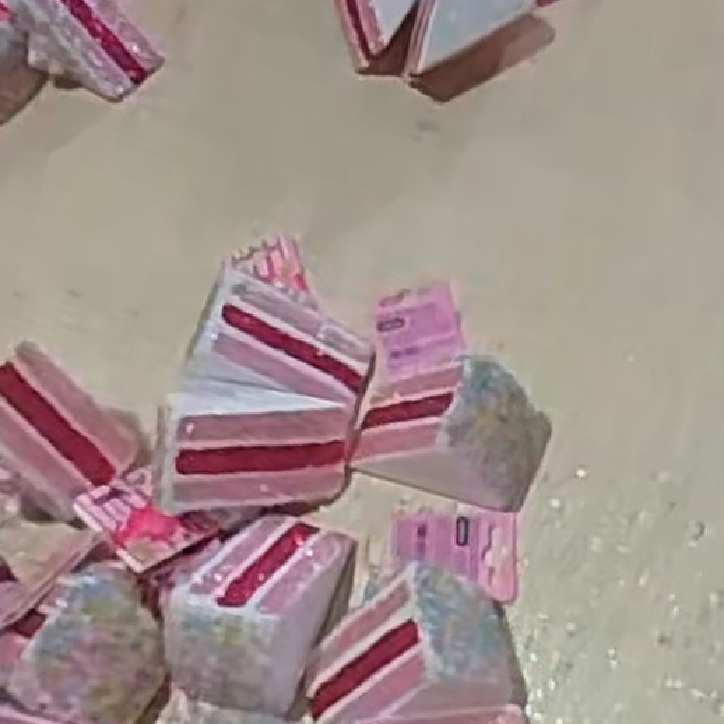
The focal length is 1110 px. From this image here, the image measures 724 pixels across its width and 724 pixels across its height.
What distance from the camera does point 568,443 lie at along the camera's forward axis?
1.821ft

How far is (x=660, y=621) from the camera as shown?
19.62 inches

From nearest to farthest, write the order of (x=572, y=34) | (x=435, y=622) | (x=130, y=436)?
(x=435, y=622), (x=130, y=436), (x=572, y=34)

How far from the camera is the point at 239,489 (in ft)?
1.77

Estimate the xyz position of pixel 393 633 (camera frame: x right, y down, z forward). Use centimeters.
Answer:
(1.4, 11.3, 47.0)

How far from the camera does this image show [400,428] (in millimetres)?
537

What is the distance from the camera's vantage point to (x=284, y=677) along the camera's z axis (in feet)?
1.61

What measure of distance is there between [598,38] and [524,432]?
0.997ft

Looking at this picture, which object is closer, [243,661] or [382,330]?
[243,661]

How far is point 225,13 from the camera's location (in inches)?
30.73

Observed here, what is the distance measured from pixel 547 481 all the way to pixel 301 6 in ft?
1.36

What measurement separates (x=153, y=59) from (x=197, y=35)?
0.119ft

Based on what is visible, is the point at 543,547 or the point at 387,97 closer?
the point at 543,547

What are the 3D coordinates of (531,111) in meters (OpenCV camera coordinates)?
(0.109, -0.162, 0.698)

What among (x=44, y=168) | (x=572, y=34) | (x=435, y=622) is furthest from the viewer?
(x=44, y=168)

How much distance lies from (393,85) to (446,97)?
0.04 metres

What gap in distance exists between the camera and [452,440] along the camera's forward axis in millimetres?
500

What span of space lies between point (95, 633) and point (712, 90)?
1.557ft

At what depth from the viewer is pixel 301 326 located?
1.925 ft

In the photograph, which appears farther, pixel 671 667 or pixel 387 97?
pixel 387 97

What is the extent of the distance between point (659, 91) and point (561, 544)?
31.4 cm

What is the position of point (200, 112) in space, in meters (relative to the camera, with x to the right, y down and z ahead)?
(-0.110, -0.171, 0.760)

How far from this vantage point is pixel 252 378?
0.56 metres
